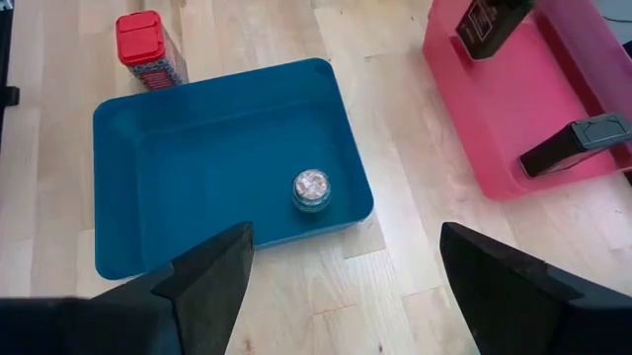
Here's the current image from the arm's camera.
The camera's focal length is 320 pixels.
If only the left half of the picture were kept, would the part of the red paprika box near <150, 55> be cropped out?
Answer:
No.
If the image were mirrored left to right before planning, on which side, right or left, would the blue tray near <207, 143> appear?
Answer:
Right.
